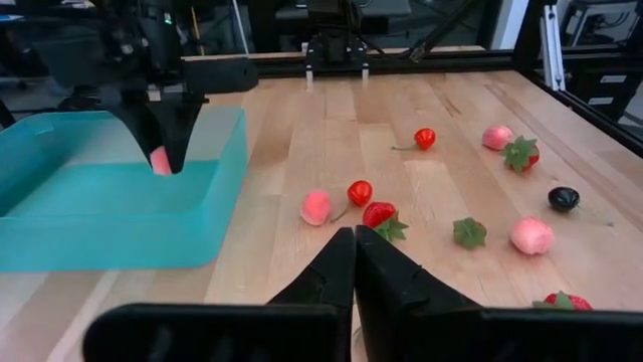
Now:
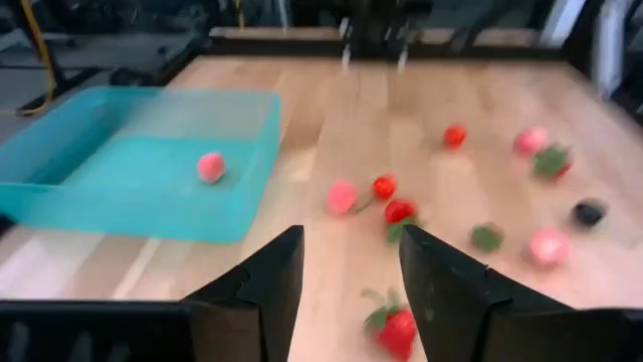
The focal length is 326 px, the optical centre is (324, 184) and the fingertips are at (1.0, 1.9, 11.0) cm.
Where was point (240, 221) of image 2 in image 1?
[208, 242]
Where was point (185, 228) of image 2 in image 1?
[146, 255]
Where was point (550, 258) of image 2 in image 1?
[535, 247]
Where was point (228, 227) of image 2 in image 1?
[195, 249]
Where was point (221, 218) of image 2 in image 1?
[186, 238]
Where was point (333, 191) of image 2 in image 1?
[307, 202]
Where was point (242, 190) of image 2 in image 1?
[208, 207]
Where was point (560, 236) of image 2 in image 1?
[541, 225]
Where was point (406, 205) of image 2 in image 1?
[384, 209]
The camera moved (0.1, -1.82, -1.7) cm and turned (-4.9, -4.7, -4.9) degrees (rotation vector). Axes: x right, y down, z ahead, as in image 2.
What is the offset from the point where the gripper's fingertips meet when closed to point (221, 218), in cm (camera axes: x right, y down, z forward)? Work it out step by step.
Match in image 1: (186, 238)
Lens distortion: small
Without the rotation = (186, 238) rotated by (4.9, 4.7, 4.9) degrees = (215, 198)
Parallax in y = 198 − 218 = -20 px
Pixels from centre = 198 − 184 = 14 px
Depth = (focal length × move down − pixels from centre × move ahead) ÷ parallax = (326 × (-1.82) − 14 × (-1.7)) ÷ (-20) = (-593.32 − (-23.8)) ÷ (-20) = -569.52 ÷ (-20) = 28.5 cm
Right of the camera = (x − centre x) × depth ÷ focal length = (221 − 324) × 28.5 ÷ 326 = -9.0 cm
Down from the camera = (y − centre y) × depth ÷ focal length = (218 − 184) × 28.5 ÷ 326 = 3.0 cm
Offset = (right, down, depth) − fingertips = (-9.0, 3.0, 28.5) − (1.0, 1.9, 11.0) = (-10.0, 1.1, 17.5) cm
Between the fingers? no
